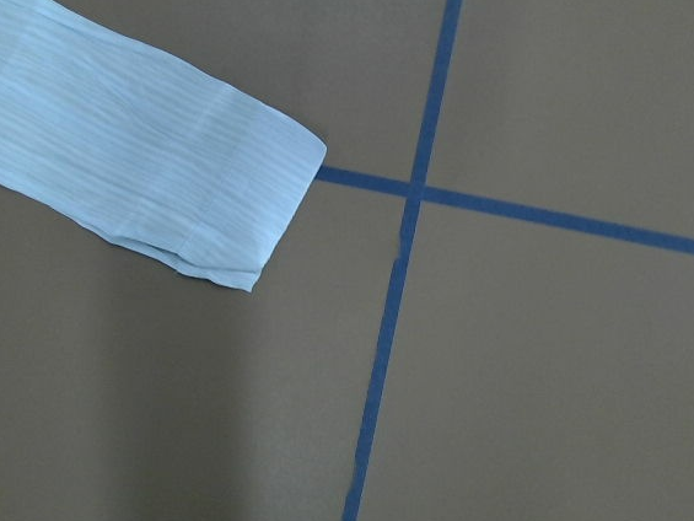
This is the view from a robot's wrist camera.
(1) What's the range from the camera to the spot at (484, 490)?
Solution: 38.7 cm
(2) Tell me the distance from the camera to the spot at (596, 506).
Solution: 39.2 cm
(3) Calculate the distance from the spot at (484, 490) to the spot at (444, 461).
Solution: 3.5 cm
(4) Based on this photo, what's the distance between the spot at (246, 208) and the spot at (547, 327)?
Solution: 21.2 cm
